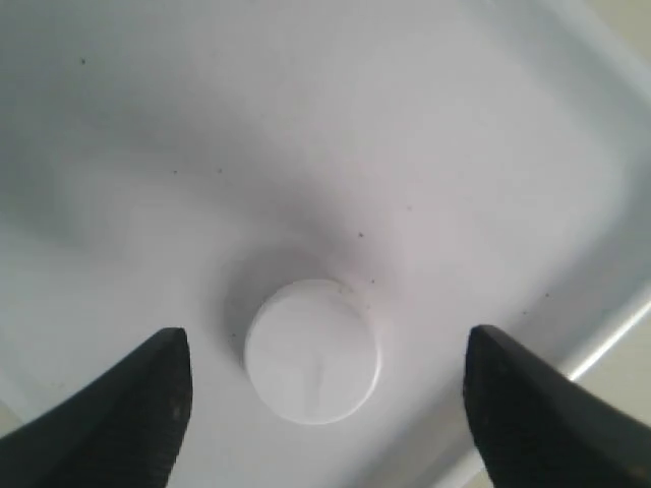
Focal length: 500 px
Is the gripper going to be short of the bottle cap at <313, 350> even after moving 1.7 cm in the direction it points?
yes
